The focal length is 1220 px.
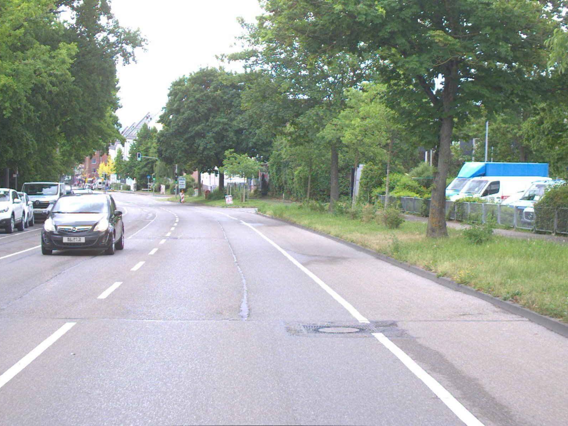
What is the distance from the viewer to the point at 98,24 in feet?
232

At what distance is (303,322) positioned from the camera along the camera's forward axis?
1442cm

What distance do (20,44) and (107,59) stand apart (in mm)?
16201

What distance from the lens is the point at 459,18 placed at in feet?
94.1

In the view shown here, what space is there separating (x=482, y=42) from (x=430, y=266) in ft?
25.8

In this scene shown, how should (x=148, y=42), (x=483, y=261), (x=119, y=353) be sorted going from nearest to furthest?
(x=119, y=353) → (x=483, y=261) → (x=148, y=42)

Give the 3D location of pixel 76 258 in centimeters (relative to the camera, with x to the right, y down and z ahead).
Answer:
(-456, 99, 2661)

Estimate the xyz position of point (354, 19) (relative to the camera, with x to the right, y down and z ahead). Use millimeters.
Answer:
(1687, -4586, 29085)

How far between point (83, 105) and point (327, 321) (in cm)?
5322

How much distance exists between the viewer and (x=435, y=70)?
2774 cm

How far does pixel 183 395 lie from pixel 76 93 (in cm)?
5597

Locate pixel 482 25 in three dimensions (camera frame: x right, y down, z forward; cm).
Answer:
(461, -431, 2828)

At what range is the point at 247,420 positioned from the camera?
27.0ft

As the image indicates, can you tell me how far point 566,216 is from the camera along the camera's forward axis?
3932 centimetres

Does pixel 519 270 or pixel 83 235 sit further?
pixel 83 235

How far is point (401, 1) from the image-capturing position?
2735cm

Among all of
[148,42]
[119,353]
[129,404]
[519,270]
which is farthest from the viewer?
[148,42]

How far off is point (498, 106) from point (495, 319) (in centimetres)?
1501

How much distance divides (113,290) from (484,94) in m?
13.3

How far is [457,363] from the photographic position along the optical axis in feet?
36.6

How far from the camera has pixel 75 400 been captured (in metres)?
8.96

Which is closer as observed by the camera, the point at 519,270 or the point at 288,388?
the point at 288,388
